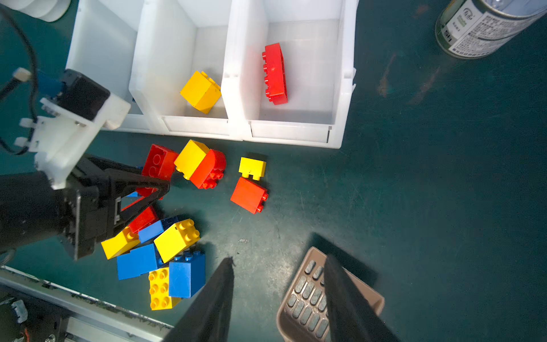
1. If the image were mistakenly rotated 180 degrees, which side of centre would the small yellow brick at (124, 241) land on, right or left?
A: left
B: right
B
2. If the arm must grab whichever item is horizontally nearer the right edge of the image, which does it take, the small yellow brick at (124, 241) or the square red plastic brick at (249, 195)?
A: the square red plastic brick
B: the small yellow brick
A
